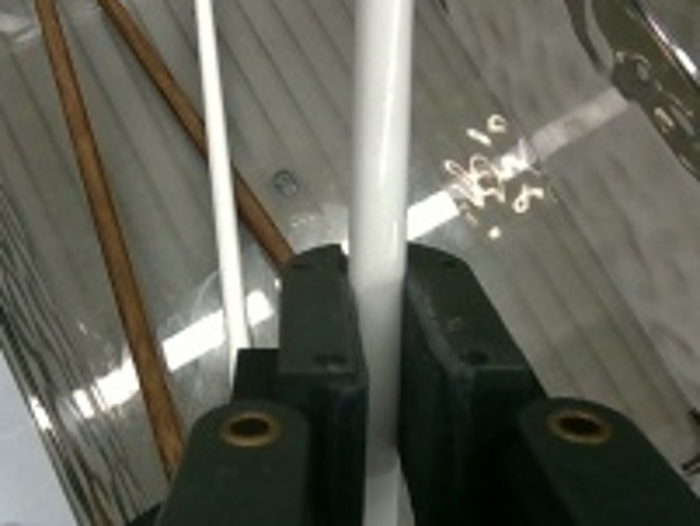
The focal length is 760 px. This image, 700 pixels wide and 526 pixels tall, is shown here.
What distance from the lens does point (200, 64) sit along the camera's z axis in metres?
0.235

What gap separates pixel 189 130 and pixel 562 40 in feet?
0.358

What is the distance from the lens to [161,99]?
231mm

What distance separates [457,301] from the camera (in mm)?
93

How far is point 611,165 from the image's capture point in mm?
207

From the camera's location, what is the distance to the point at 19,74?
22.7 cm

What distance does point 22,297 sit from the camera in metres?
0.164

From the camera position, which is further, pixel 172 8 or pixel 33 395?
pixel 172 8

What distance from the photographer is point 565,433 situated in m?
0.072

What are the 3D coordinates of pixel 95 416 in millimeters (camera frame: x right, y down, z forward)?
(-70, 42, 203)

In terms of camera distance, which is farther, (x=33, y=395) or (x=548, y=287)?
(x=548, y=287)

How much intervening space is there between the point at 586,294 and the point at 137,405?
134 millimetres

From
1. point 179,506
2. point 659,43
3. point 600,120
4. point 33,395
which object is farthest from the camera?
point 600,120

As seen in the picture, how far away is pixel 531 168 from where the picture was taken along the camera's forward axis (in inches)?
9.35

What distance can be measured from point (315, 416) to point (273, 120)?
0.547 feet

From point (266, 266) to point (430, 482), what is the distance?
14.4 cm

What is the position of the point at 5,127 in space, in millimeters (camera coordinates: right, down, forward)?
(-104, -41, 222)

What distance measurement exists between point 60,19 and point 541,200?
161mm

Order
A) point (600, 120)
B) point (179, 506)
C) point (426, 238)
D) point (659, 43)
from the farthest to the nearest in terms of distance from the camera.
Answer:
point (426, 238) → point (600, 120) → point (659, 43) → point (179, 506)

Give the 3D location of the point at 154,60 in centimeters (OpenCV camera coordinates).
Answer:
(-6.1, -6.3, 23.0)

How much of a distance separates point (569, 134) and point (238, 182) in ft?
0.316

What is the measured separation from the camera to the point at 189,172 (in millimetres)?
225

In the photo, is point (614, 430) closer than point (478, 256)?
Yes
